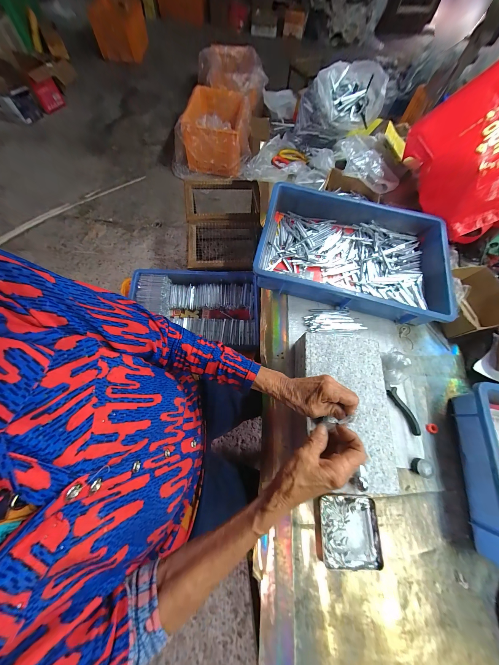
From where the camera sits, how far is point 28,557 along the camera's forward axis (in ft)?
0.451

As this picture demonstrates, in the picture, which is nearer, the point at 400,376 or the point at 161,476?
the point at 161,476

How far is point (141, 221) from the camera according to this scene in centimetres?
139.6

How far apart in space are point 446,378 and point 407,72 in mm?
1838

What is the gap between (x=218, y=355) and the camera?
0.333 meters

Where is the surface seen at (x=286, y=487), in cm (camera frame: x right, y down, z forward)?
(4.2, 17.5, 24.2)

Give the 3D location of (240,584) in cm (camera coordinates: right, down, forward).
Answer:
(-3.2, 85.4, 72.6)

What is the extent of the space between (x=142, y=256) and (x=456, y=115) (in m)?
1.295

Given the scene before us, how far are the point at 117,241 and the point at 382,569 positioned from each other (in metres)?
1.618

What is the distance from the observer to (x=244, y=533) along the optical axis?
239 mm

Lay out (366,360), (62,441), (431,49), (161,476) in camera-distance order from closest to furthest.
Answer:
(62,441), (161,476), (366,360), (431,49)

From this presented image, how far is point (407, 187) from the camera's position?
0.648 metres

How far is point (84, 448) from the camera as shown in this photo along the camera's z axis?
0.174 m

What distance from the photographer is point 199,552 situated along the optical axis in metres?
0.243

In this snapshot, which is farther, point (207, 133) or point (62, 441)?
point (207, 133)

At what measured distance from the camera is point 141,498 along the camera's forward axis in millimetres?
232

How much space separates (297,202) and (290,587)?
780 millimetres

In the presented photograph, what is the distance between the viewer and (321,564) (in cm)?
34.2

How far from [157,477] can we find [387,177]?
83.3 centimetres

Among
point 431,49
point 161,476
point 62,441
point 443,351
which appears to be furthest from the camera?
point 431,49

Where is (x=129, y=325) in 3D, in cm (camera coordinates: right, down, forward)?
(-14.3, -0.8, 25.5)

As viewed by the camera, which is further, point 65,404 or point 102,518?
point 102,518

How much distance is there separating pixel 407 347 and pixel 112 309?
0.583 meters
